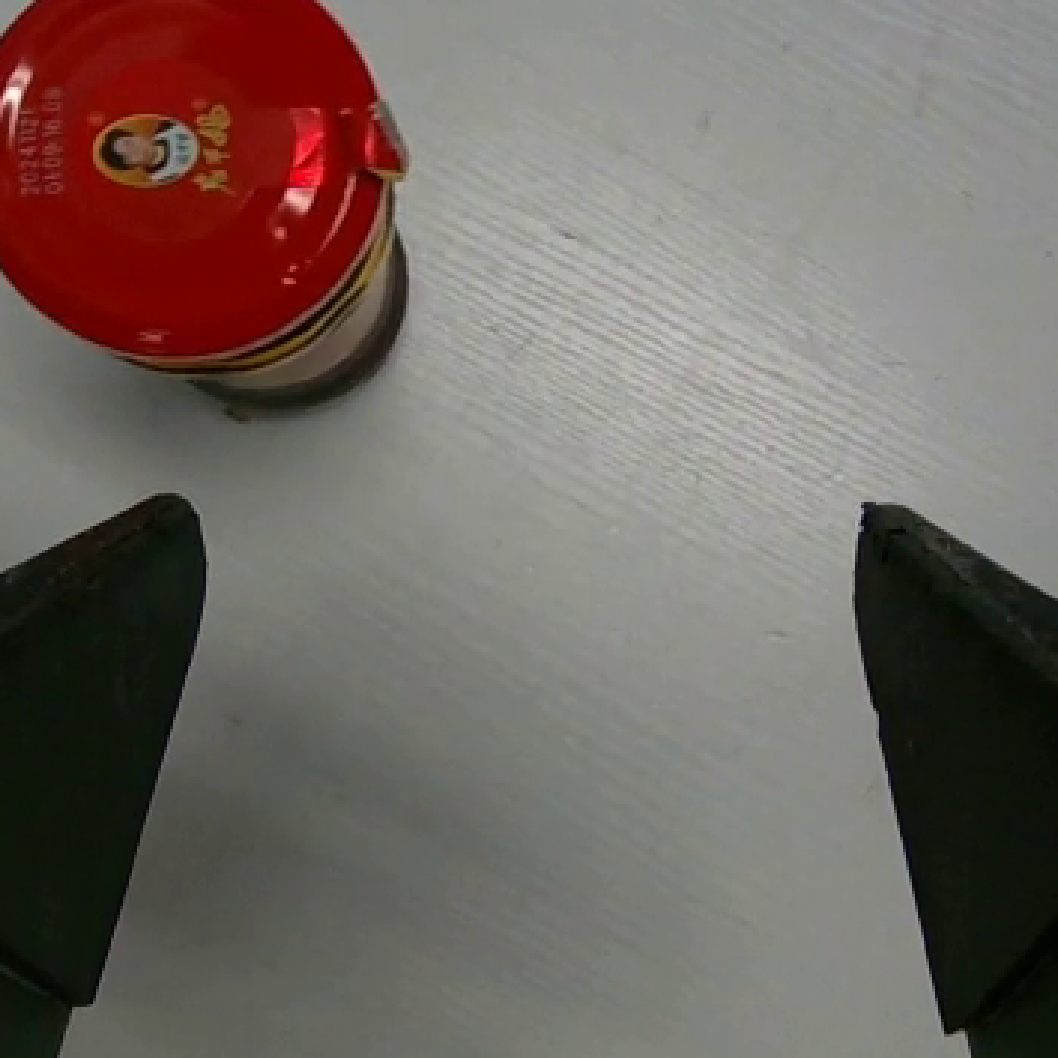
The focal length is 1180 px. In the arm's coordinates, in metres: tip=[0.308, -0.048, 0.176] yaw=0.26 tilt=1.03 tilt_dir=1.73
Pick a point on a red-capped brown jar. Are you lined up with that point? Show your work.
Red-capped brown jar: pixel (186, 174)
Spot straight below the gripper: (455, 538)
Gap right in the image ≈ -0.050 m
Gap up in the image ≈ 0.055 m
Image right, in the arm's axes = (cos(yaw), sin(yaw)) = (cos(0.26), sin(0.26)) = (0.966, 0.257)
Image up, in the arm's axes = (-sin(yaw), cos(yaw)) = (-0.257, 0.966)
Move = gap right × image right + gap up × image up = -0.050 × (0.966, 0.257) + 0.055 × (-0.257, 0.966) = (-0.062, 0.040) m
New position = tip + move = (0.308, -0.048) + (-0.062, 0.040) = (0.246, -0.008) m
Distance to move = √((-0.062)² + 0.040²) = 0.074 m
Lined up (within 0.02 m)? 0.074 ≥ 0.02, so no
